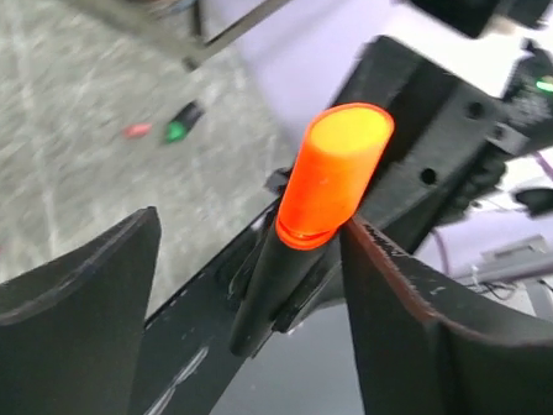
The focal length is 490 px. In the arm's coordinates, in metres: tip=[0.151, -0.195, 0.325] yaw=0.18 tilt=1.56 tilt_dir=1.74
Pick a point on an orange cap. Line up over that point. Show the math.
Orange cap: at (346, 140)
Spot straight below the gripper: (249, 222)
Error right in the image ≈ -0.017 m (measured parallel to the ground, though from here the point appears right of the landing spot)
Error up in the image ≈ -0.002 m
Image right, in the arm's axes = (cos(yaw), sin(yaw)) = (cos(0.18), sin(0.18)) = (0.984, 0.179)
Image up, in the arm's axes = (-sin(yaw), cos(yaw)) = (-0.179, 0.984)
Move = error right · image right + error up · image up = -0.017 · (0.984, 0.179) + (-0.002) · (-0.179, 0.984) = (-0.016, -0.005) m
New position = tip + move = (0.151, -0.195) + (-0.016, -0.005) = (0.135, -0.200) m
Length of the move = √((-0.016)² + (-0.005)²) = 0.017 m
Lined up to begin with (within 0.02 m)? 0.017 < 0.02, so yes
